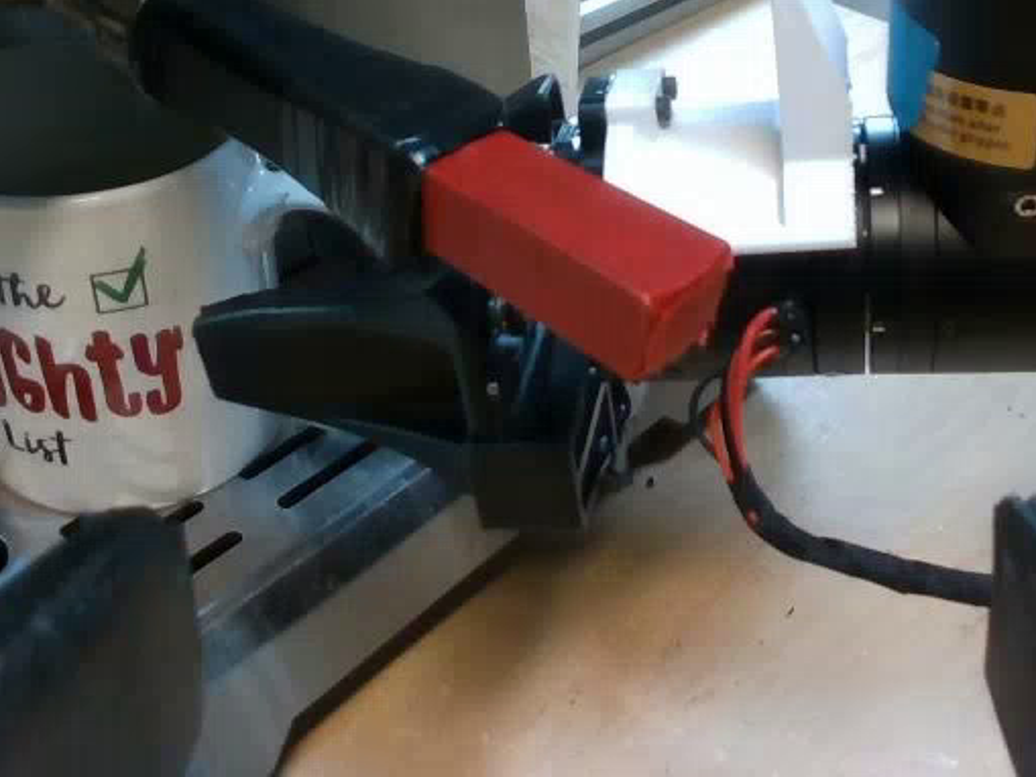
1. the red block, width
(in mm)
24 mm.
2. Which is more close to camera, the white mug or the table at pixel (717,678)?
The white mug.
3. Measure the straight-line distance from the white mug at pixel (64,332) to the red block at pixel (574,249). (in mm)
147 mm.
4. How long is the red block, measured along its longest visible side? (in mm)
49 mm.
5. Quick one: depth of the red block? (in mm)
176 mm.
